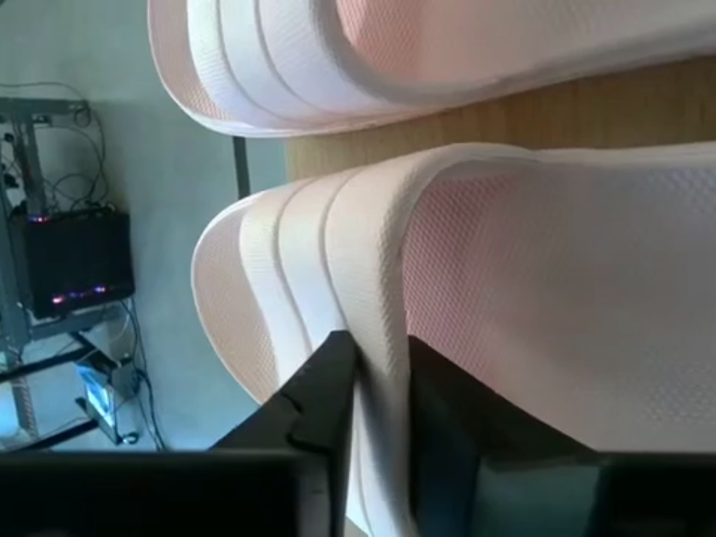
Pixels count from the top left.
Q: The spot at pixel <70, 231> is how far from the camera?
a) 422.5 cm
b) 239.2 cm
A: b) 239.2 cm
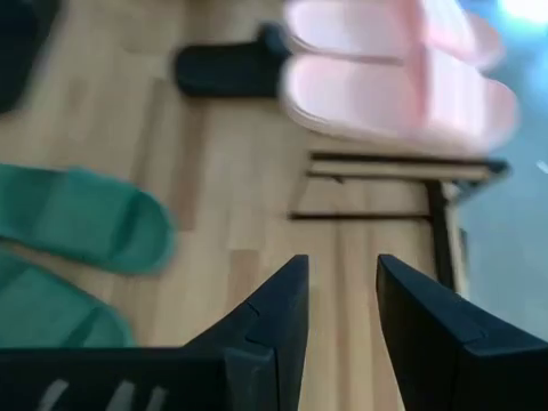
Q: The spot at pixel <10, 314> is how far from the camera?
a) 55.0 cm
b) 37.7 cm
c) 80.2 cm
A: b) 37.7 cm
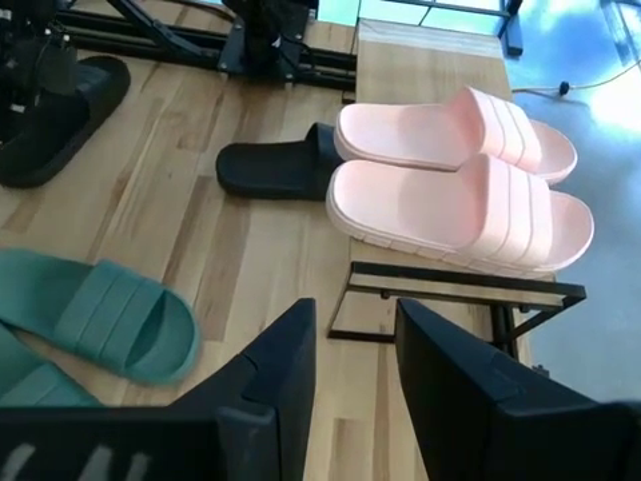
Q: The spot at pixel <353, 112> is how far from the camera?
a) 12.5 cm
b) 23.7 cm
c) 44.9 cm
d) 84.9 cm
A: c) 44.9 cm
